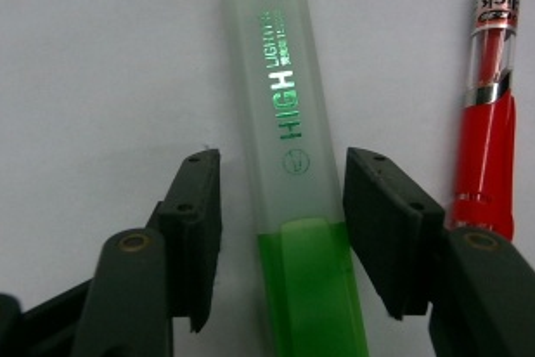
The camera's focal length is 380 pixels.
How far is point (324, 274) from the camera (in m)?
0.097
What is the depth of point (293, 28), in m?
0.106
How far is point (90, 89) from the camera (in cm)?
11.5
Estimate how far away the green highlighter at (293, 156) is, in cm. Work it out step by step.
Real span ≈ 2.4 cm
Edge pixels: (249, 164), (331, 150)
Span in pixels = √((331 − 249)² + (164 − 150)²) = 83 px
Distance = focal length × real span / span in pixels = 380 × 2.4 / 83 = 11.0 cm
